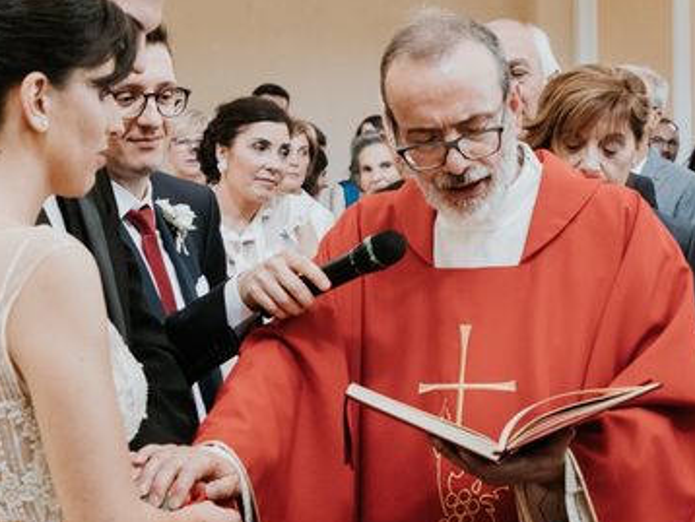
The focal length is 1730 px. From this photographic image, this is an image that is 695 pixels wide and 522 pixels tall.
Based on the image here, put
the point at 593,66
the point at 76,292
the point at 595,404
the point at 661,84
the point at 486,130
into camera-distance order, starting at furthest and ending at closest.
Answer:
the point at 661,84
the point at 593,66
the point at 486,130
the point at 595,404
the point at 76,292

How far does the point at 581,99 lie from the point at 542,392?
1.64 meters

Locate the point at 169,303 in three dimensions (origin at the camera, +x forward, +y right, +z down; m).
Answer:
(4.21, -0.43, 0.10)

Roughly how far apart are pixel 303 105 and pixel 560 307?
1190cm

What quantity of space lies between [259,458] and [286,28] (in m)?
12.3

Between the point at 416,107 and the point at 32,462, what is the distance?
1.09 meters

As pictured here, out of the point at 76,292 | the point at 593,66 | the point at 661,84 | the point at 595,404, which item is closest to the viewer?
the point at 76,292

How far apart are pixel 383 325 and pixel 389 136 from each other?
34 centimetres

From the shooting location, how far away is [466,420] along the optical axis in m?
2.98

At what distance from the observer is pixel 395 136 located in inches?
120

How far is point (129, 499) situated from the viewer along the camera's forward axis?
217 cm

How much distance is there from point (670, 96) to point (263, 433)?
33.7 ft

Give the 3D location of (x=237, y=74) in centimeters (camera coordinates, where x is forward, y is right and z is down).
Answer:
(1480, -93, -159)

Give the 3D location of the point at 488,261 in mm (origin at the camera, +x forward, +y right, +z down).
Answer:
(3105, 253, 0)

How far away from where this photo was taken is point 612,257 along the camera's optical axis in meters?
3.04

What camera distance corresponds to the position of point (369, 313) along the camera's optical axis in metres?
3.11

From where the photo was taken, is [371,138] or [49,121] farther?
[371,138]

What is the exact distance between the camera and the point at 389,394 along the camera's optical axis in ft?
10.1

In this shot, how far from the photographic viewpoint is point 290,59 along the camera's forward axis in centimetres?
1485

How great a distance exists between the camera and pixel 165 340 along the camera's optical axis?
3.06 m

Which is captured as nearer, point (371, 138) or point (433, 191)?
point (433, 191)

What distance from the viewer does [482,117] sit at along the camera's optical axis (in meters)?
2.98

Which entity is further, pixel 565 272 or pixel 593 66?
pixel 593 66
